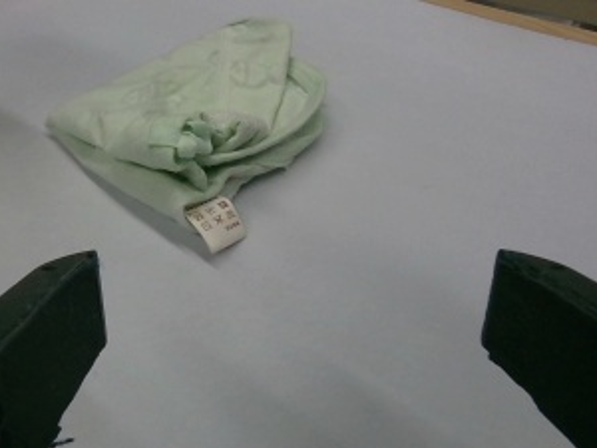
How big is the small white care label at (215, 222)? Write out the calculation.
Physical size ≈ 2.0 cm
Endpoints: (205, 202), (227, 245)
Size in the image = sqrt((227 - 205)^2 + (245 - 202)^2) = 48 px
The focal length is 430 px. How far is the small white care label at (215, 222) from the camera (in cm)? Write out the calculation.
Distance = focal length * physical size / size in the image = 430 * 2.0 / 48 = 17.9 cm
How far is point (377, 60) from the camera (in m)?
0.28
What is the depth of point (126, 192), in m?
0.19
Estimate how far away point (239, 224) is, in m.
0.17
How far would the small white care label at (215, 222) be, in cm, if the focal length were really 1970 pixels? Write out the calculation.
Distance = focal length * physical size / size in the image = 1970 * 2.0 / 48 = 82.1 cm
